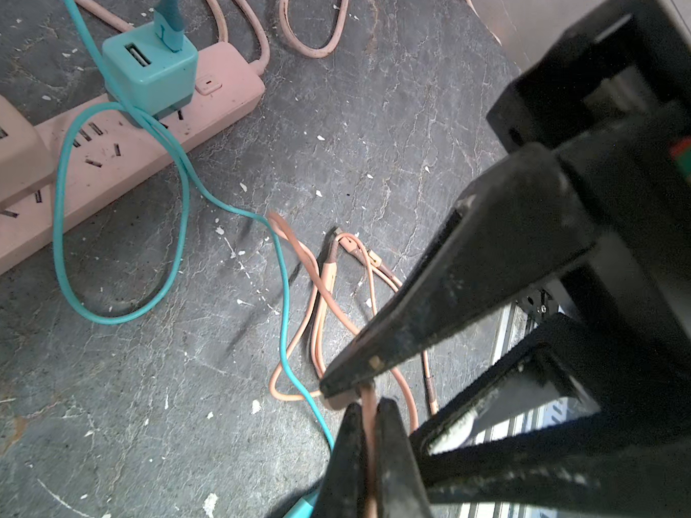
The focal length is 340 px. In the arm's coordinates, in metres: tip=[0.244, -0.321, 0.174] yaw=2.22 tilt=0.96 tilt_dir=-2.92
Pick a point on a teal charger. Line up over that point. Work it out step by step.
Teal charger: at (153, 72)
Spot straight below the gripper: (242, 395)
Error right in the picture ≈ -0.081 m
Error up in the picture ≈ 0.146 m
Picture right, in the arm's axes = (cos(yaw), sin(yaw)) = (cos(2.22), sin(2.22)) = (-0.605, 0.797)
Picture up, in the arm's axes = (-sin(yaw), cos(yaw)) = (-0.797, -0.605)
Move = error right × picture right + error up × picture up = -0.081 × (-0.605, 0.797) + 0.146 × (-0.797, -0.605) = (-0.067, -0.153) m
New position = tip + move = (0.244, -0.321) + (-0.067, -0.153) = (0.177, -0.474) m
Length of the move = √((-0.067)² + (-0.153)²) = 0.167 m
Lined up before moving (within 0.02 m)? 0.167 ≥ 0.02, so no
